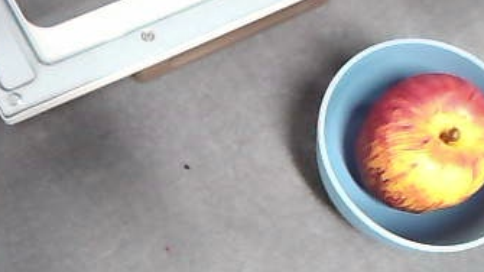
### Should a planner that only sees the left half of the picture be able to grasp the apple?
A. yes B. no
B. no

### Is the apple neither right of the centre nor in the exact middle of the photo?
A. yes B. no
B. no

